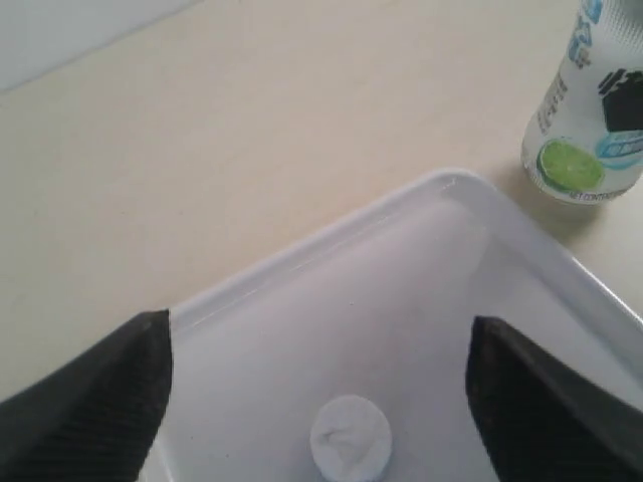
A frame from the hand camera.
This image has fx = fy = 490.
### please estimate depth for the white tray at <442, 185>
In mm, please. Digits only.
341

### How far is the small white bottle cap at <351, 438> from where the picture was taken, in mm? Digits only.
238

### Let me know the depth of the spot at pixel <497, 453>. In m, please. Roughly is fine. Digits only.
0.10

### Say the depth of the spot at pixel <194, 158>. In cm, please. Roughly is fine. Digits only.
38

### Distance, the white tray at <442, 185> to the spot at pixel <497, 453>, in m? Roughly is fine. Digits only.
0.25

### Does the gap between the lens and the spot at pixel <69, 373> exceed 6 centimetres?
Yep

